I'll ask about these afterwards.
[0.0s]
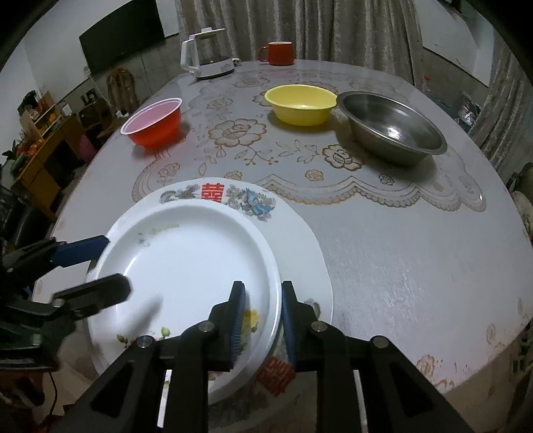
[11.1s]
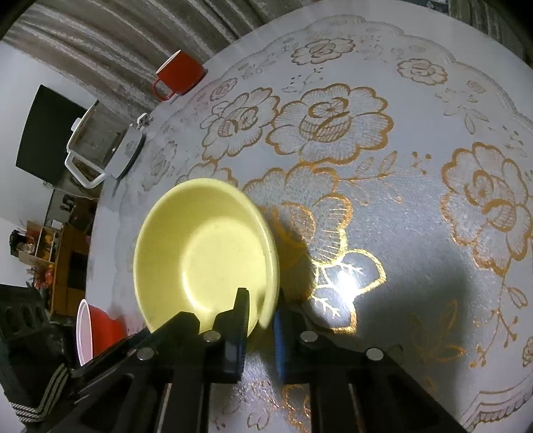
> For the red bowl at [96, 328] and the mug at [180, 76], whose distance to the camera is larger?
The mug is the more distant one.
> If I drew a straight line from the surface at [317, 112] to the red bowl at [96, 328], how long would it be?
I'd say 0.347 m.
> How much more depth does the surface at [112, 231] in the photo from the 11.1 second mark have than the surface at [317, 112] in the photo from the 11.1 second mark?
Looks like 0.159 m.
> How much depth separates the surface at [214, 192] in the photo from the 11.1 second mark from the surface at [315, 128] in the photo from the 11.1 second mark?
Depth difference is 0.043 m.
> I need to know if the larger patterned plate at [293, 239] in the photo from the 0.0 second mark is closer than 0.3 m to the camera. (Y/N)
Y
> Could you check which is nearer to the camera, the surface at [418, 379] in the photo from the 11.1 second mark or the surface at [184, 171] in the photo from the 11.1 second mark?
Closer: the surface at [418, 379] in the photo from the 11.1 second mark
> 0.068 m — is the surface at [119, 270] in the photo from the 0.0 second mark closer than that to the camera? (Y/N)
N
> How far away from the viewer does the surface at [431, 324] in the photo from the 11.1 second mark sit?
Looks like 0.081 m.
